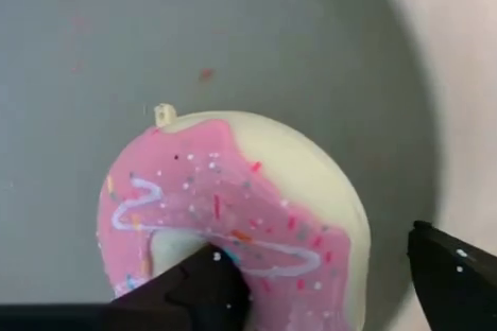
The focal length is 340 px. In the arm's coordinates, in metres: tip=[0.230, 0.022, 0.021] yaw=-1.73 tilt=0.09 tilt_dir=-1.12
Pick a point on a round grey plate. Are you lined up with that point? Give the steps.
Round grey plate: at (51, 79)
Spot straight below the gripper: (332, 233)
Gap right in the image ~ -0.089 m
Gap up in the image ~ 0.046 m
Image right, in the arm's axes = (cos(yaw), sin(yaw)) = (cos(-1.73), sin(-1.73)) = (-0.159, -0.987)
Image up, in the arm's axes = (-sin(yaw), cos(yaw)) = (0.987, -0.159)
Move = gap right * image right + gap up * image up = -0.089 * (-0.159, -0.987) + 0.046 * (0.987, -0.159) = (0.060, 0.081) m
Goal = tip + move = (0.230, 0.022) + (0.060, 0.081) = (0.290, 0.103) m
Length of the move = sqrt(0.060**2 + 0.081**2) = 0.101 m
Lined up (within 0.02 m)? 0.101 >= 0.02, so no
